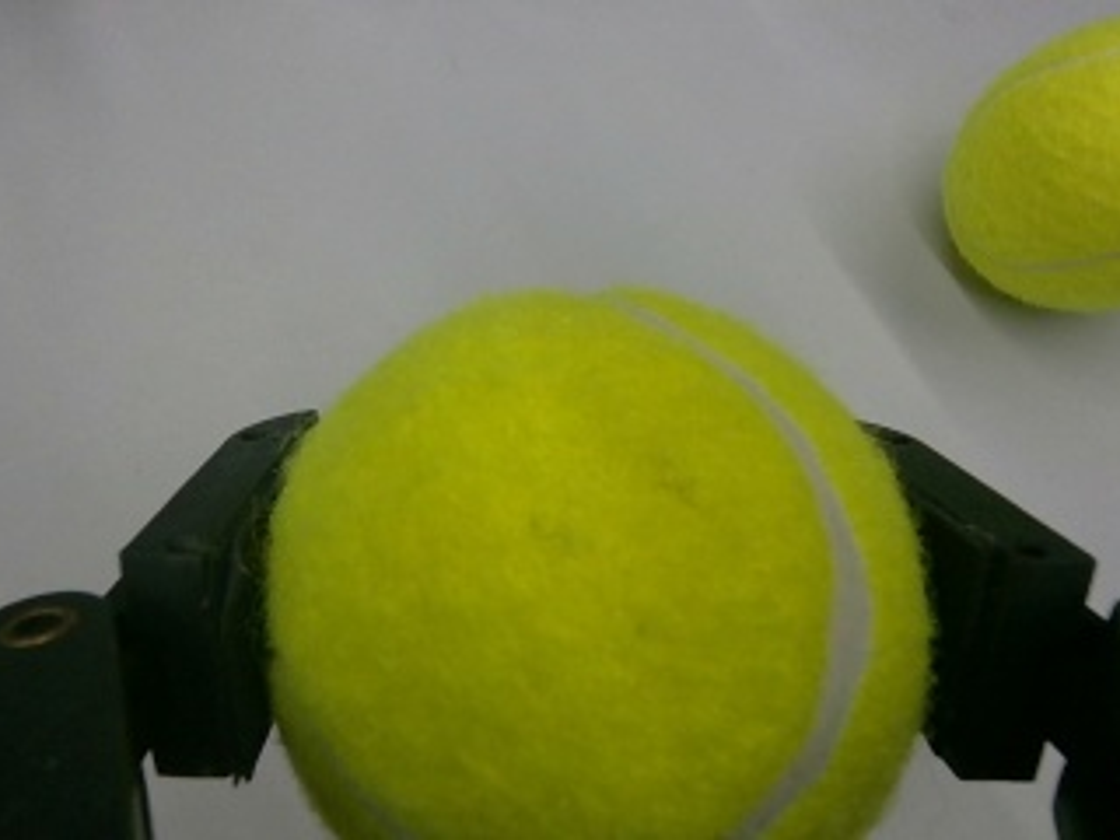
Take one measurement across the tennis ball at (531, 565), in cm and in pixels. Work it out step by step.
Physical size ≈ 6.1 cm
Endpoints: (271, 565), (918, 565)
Size in pixels = 918 - 271 = 647 px
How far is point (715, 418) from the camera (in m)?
0.07
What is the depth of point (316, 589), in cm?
6.8
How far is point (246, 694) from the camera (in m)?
0.07
